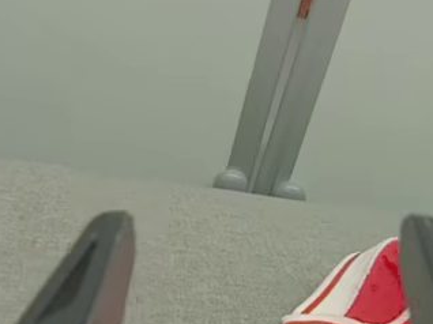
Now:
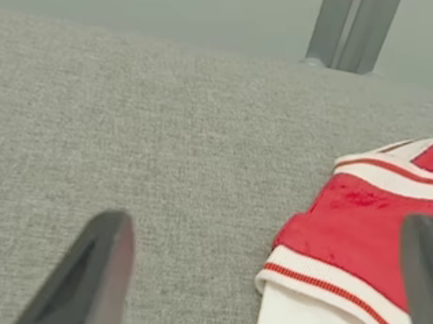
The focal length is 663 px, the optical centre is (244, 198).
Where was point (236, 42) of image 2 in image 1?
[159, 159]
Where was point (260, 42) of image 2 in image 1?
[183, 158]
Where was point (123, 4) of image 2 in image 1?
[51, 127]
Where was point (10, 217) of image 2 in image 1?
out of view
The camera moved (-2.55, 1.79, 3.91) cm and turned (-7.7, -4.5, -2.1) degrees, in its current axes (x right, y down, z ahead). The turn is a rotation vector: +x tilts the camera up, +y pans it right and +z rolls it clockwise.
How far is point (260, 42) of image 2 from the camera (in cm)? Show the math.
In image 1: (183, 158)
Lens distortion: small
Without the rotation = (183, 158) rotated by (7.7, 4.5, 2.1) degrees = (238, 66)
Parallax in y = 66 - 42 = 24 px
Pixels from centre = 66 - 198 = -132 px
Depth = (focal length · move down - pixels from centre · move ahead) / parallax = (663 · 1.79 - (-132) · 3.91) / 24 = (1186.77 - (-516.12)) / 24 = 1702.89 / 24 = 71.0 cm
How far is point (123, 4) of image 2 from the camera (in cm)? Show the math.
In image 1: (51, 127)
Lens distortion: small
Without the rotation = (51, 127) rotated by (7.7, 4.5, 2.1) degrees = (107, 31)
Parallax in y = 31 - 4 = 27 px
Pixels from centre = 31 - 198 = -167 px
Depth = (focal length · move down - pixels from centre · move ahead) / parallax = (663 · 1.79 - (-167) · 3.91) / 27 = (1186.77 - (-652.97)) / 27 = 1839.74 / 27 = 68.1 cm
